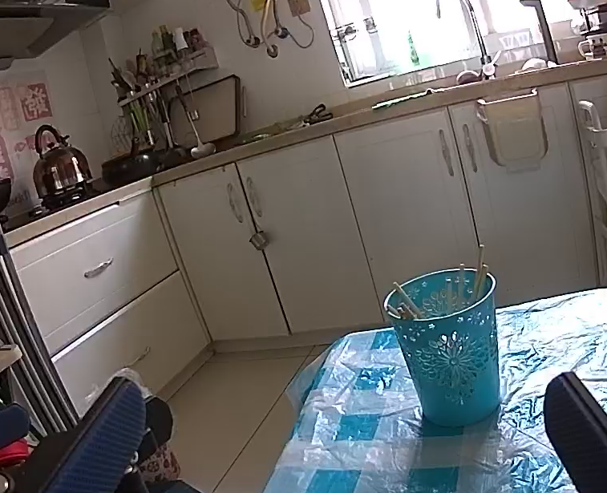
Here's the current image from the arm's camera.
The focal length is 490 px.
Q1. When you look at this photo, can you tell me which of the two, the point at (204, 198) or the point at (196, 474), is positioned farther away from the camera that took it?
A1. point at (204, 198)

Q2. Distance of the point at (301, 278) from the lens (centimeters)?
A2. 174

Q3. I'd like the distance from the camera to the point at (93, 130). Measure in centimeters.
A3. 224

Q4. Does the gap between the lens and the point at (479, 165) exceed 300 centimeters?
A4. Nope.

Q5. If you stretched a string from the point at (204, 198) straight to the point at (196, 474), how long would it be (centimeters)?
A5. 96

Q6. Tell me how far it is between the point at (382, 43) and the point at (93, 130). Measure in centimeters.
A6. 143

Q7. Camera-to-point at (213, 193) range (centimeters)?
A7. 175

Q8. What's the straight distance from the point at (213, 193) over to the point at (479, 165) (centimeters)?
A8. 92

